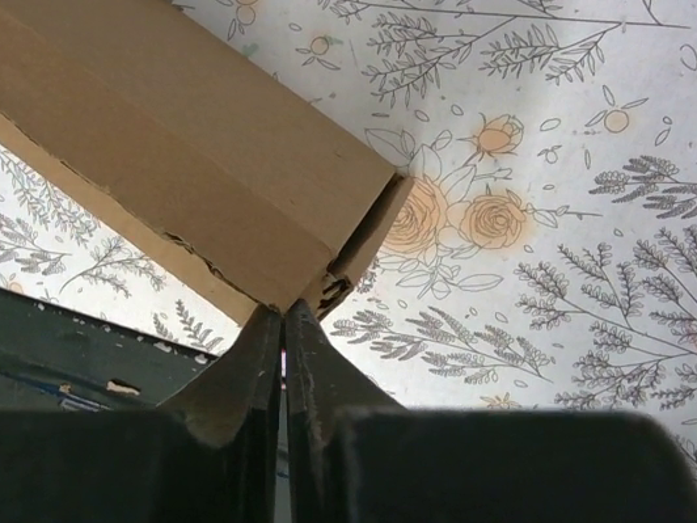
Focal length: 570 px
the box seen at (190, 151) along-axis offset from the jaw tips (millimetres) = 42
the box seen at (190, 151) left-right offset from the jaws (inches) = left: 1.0
